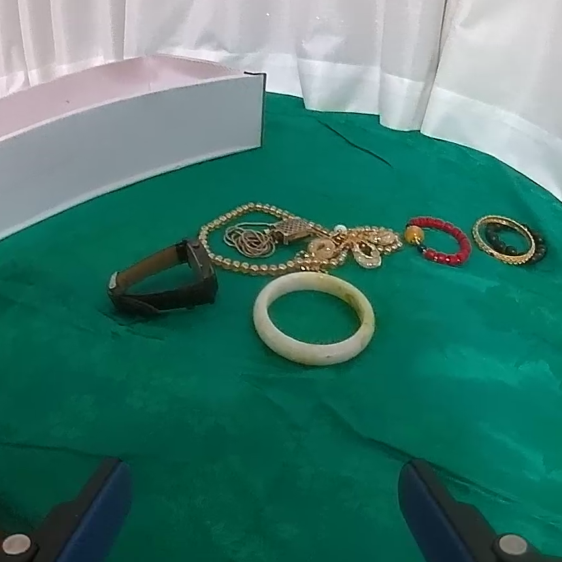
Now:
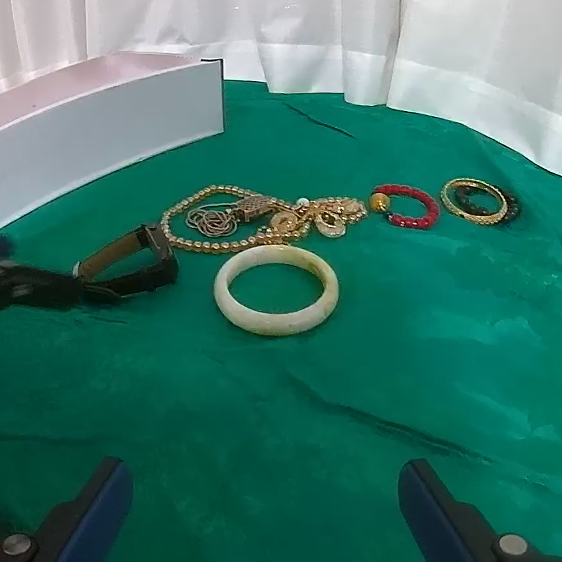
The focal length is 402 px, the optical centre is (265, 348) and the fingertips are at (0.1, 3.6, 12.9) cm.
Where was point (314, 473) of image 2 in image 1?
[346, 504]
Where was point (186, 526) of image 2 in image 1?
[220, 548]
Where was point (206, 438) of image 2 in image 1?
[243, 463]
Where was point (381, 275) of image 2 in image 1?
[415, 310]
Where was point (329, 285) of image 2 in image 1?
[365, 318]
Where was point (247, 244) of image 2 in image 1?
[286, 268]
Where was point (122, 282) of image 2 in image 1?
[162, 298]
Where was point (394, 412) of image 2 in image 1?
[423, 449]
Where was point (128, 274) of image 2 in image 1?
[168, 290]
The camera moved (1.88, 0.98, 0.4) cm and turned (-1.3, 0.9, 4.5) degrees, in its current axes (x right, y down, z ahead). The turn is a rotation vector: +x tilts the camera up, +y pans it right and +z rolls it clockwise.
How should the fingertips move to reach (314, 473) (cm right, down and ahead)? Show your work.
Same point in image 1: (346, 504)
Lens distortion: too large to triangulate
Estimated depth ~ 17.6 cm
Right of the camera ~ 2.3 cm
Down from the camera ~ 5.7 cm
From the fingertips = (right, down, depth) - fingertips = (2.3, 5.7, 17.6) - (0.1, 3.6, 12.9) = (2.2, 2.1, 4.7) cm
Between the fingers? no
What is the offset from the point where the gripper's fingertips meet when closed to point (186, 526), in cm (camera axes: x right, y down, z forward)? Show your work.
Same point in image 1: (220, 548)
Lens distortion: too large to triangulate
Estimated depth ~ 16.1 cm
Right of the camera ~ -3.4 cm
Down from the camera ~ 7.8 cm
From the fingertips = (right, down, depth) - fingertips = (-3.4, 7.8, 16.1) - (0.1, 3.6, 12.9) = (-3.5, 4.2, 3.2) cm
Between the fingers? no
